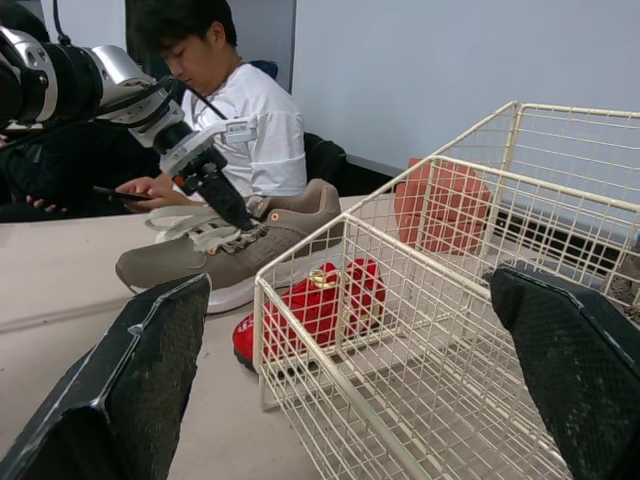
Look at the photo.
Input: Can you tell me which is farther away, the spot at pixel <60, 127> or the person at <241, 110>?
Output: The person at <241, 110> is the more distant one.
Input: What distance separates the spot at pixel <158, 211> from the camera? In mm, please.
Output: 425 millimetres from the camera.
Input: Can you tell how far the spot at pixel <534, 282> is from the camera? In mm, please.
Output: The depth is 84 millimetres.
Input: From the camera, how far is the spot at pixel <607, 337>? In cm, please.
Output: It's roughly 6.3 centimetres from the lens.
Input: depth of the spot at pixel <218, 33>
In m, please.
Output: The depth is 0.868 metres.
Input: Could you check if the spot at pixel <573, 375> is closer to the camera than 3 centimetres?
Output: No.
